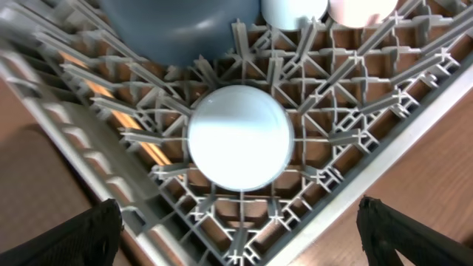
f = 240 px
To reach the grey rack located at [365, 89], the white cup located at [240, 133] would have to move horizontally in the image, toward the right.
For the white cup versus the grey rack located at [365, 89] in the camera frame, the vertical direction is down.
